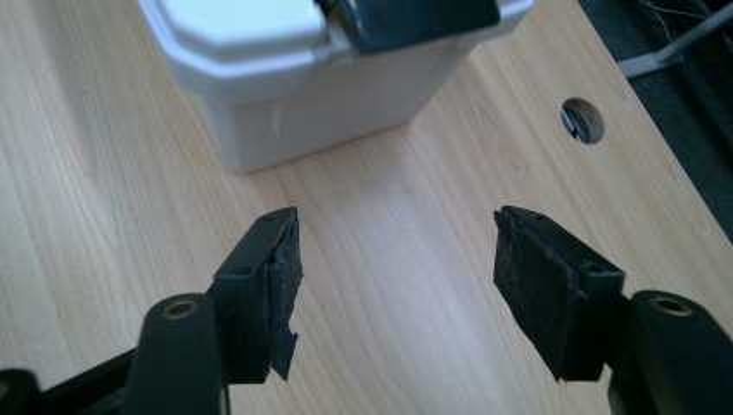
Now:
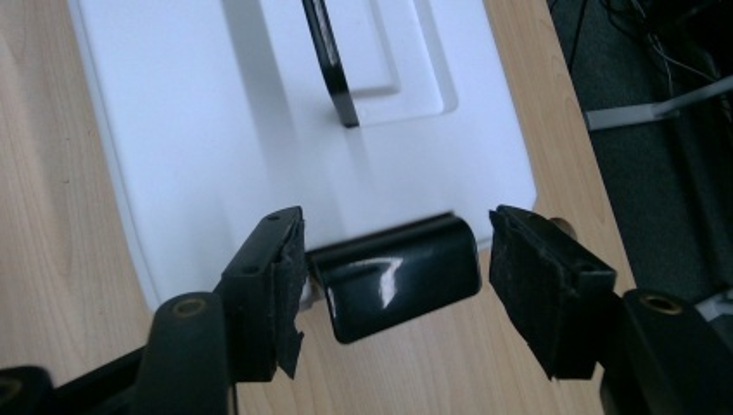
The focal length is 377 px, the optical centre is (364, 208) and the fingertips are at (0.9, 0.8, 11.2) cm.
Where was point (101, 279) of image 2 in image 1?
[126, 179]
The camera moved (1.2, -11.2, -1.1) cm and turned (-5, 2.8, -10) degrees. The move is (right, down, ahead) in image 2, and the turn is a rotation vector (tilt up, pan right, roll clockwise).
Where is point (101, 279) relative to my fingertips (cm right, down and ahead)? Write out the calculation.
Same point in image 1: (126, 179)
Lens distortion: small
With the camera's turn undone = (126, 179) rotated by (5, -2.8, 10) degrees = (108, 99)
Disparity in y = 99 - 279 = -180 px
Pixels from centre = 99 - 208 = -109 px
Depth = (focal length · move down - pixels from centre · move ahead) / disparity = (377 · (-11.2) - (-109) · (-1.1)) / (-180) = (-4222.4 - 119.9) / (-180) = -4342.3 / (-180) = 24.1 cm
Right of the camera ≈ -17.1 cm
Down from the camera ≈ 4.6 cm
From the fingertips = (right, down, depth) - fingertips = (-17.1, 4.6, 24.1) - (0.9, 0.8, 11.2) = (-18.0, 3.8, 12.9) cm
Between the fingers? no
